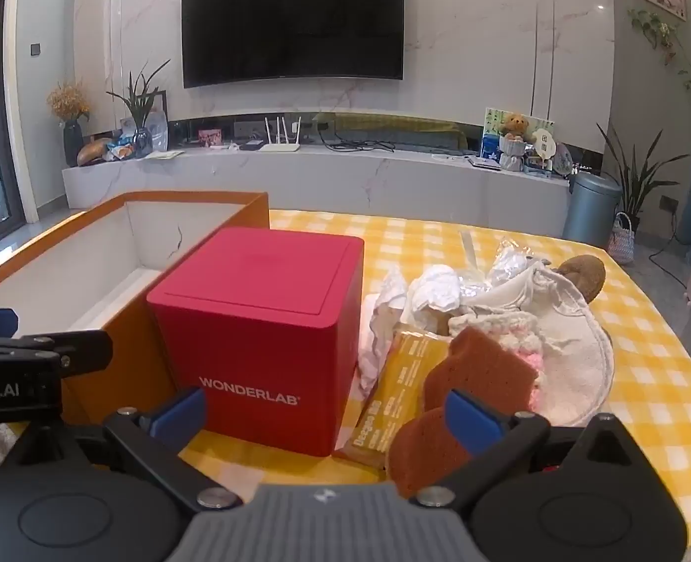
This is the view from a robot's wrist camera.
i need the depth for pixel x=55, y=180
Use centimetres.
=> 202.3 centimetres
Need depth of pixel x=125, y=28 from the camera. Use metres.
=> 1.621 metres
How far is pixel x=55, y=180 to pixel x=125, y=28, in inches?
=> 47.0 inches
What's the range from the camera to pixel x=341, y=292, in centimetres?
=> 20.7 centimetres
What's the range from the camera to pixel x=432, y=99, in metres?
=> 1.695 metres
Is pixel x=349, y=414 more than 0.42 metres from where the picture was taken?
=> no
